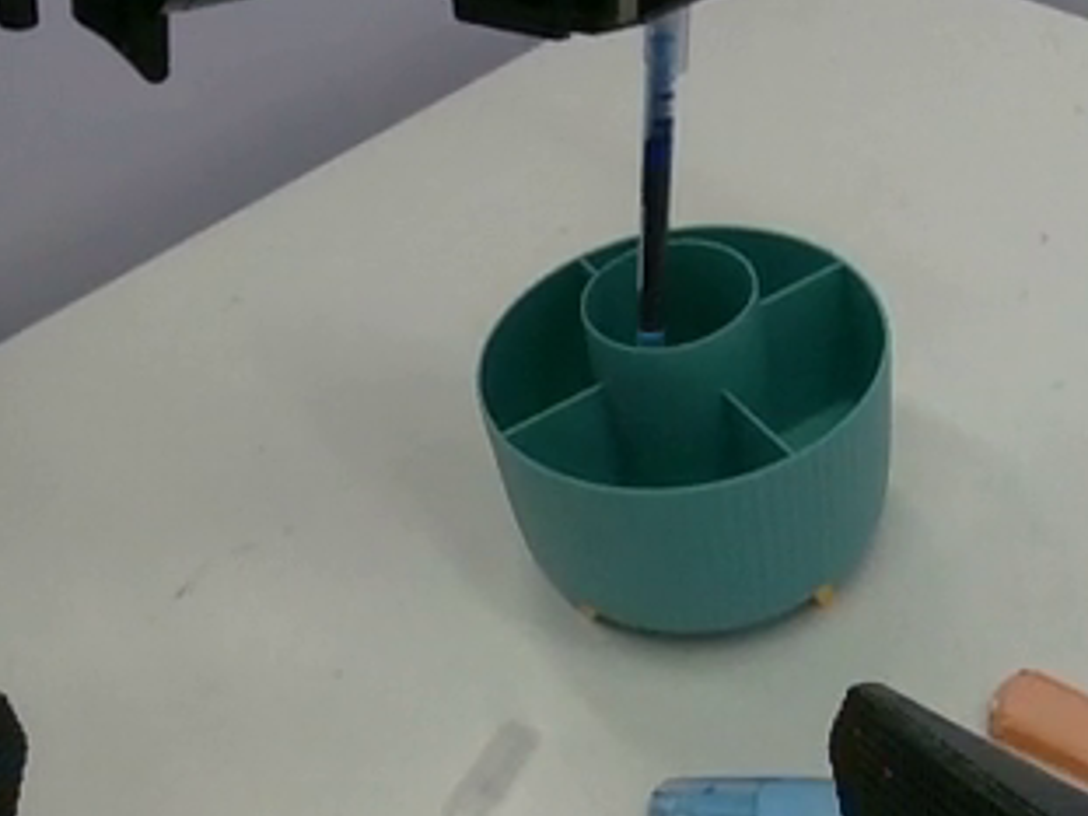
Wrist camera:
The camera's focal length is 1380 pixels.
Q1. Measure the width of the teal desk organizer from the image. (Unit: millimetres) Return JSON.
A1. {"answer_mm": 138}

